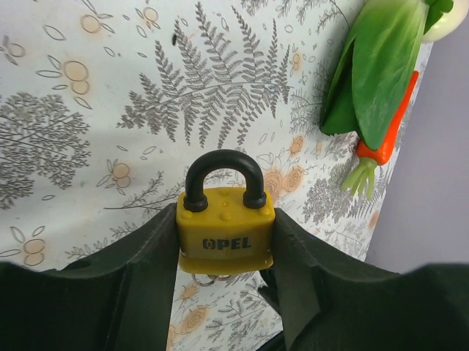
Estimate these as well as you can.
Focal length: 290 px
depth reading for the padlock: 0.121m.
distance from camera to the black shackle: 0.114m.
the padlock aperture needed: 0.043m.
